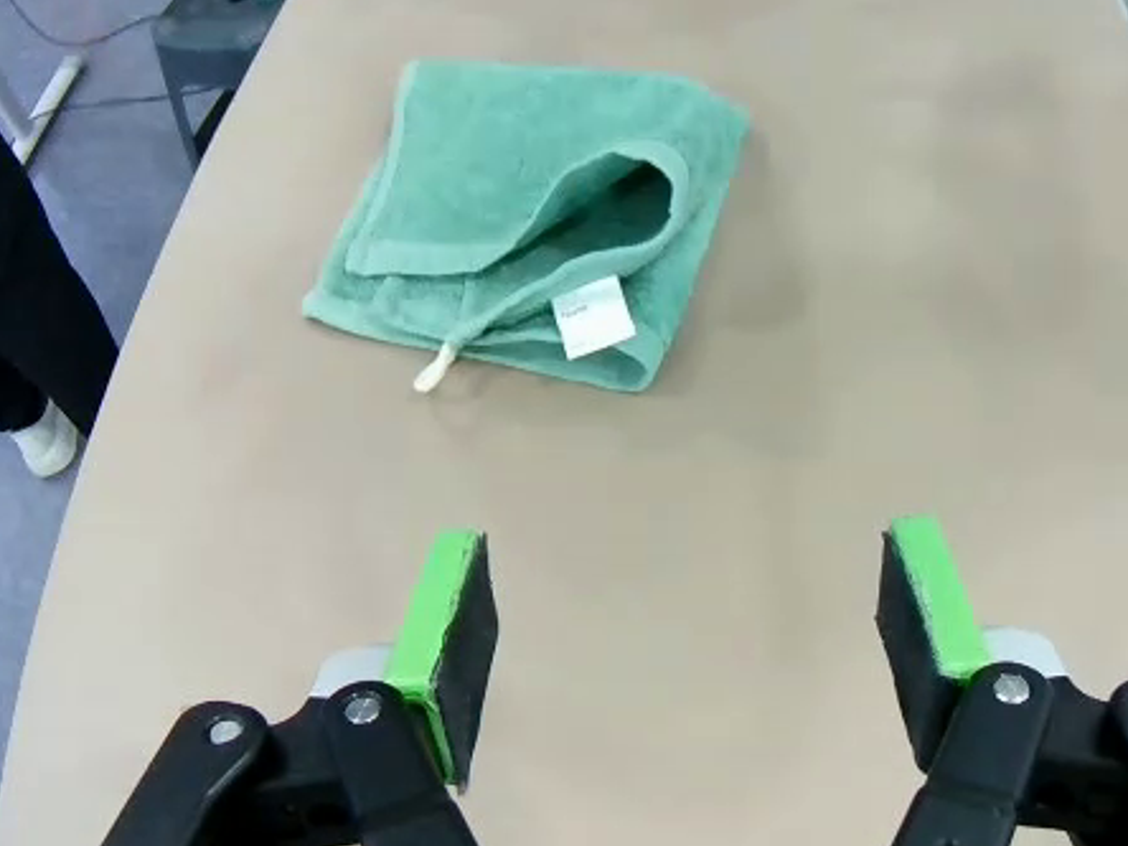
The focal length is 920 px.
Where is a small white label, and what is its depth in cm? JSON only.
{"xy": [595, 323], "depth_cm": 42.2}
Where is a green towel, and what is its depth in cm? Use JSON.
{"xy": [499, 179], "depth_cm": 49.0}
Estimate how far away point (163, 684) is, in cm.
33.8
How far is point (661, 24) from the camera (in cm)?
56.4
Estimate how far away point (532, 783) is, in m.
0.33
